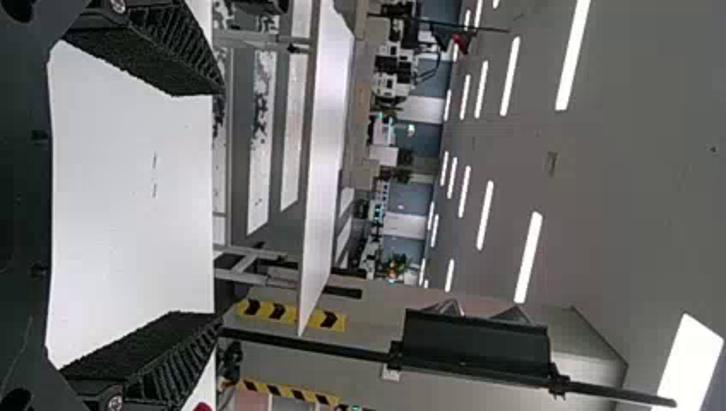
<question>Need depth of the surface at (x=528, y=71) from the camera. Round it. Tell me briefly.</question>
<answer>Somewhere near 5.4 meters.</answer>
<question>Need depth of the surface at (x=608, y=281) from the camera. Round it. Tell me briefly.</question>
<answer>Somewhere near 2.8 meters.</answer>
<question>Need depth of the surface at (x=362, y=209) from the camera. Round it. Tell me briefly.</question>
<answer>Somewhere near 11.3 meters.</answer>
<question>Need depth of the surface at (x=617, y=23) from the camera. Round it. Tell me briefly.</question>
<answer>Somewhere near 3.1 meters.</answer>
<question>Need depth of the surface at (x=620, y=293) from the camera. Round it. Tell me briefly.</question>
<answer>Somewhere near 2.6 meters.</answer>
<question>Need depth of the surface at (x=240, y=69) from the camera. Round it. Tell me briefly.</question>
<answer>Somewhere near 2.3 meters.</answer>
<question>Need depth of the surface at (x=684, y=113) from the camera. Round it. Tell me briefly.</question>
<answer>Approximately 2.2 meters.</answer>
